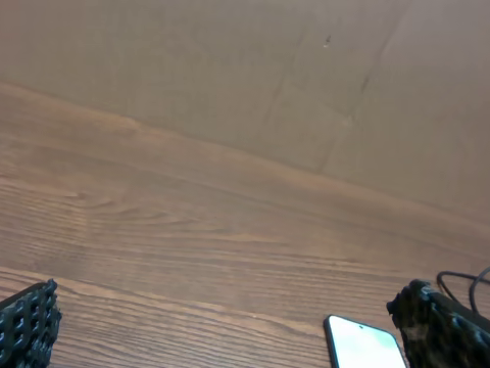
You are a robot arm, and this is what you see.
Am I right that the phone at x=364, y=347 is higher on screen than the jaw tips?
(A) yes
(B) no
B

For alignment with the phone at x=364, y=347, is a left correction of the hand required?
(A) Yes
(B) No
B

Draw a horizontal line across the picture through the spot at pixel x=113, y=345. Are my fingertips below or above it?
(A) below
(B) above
B

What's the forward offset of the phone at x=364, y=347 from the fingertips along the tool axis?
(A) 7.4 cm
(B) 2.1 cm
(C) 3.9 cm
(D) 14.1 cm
D

